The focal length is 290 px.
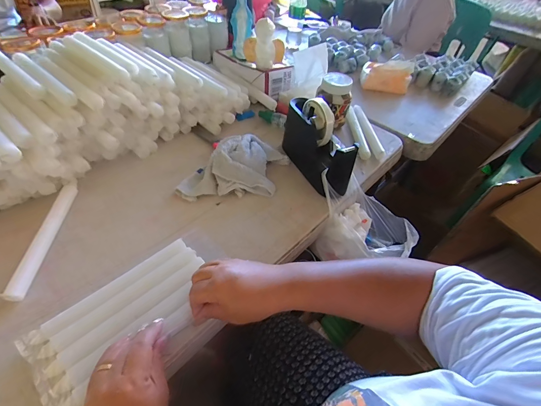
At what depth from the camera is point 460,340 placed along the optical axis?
27.1cm

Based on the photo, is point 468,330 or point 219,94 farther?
point 219,94

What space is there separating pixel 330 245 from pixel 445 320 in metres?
0.255

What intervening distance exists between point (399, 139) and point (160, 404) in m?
0.672

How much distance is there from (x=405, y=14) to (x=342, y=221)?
1171 mm

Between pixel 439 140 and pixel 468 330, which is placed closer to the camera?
pixel 468 330

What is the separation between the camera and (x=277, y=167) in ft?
1.864

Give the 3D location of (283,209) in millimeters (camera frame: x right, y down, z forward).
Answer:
(23, 11, 511)

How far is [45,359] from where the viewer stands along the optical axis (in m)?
0.316

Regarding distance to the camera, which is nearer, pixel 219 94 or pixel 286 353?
pixel 286 353

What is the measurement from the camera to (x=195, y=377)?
68.4cm

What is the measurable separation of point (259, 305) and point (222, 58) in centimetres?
72.4

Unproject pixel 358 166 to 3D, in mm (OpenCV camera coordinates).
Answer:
(182, -75, 602)

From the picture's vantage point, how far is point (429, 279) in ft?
1.097

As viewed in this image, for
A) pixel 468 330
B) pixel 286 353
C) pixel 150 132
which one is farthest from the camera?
pixel 150 132

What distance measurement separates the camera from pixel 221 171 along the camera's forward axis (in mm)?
517

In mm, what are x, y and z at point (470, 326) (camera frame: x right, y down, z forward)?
(185, 114, 267)

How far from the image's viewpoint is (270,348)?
0.514 m

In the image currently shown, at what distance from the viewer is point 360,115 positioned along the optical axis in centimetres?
71.3

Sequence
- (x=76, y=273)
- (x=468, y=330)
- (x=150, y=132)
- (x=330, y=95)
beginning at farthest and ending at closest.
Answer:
1. (x=330, y=95)
2. (x=150, y=132)
3. (x=76, y=273)
4. (x=468, y=330)

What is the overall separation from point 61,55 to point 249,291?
53.7 centimetres

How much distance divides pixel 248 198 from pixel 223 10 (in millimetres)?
705

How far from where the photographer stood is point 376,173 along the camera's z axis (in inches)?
24.04
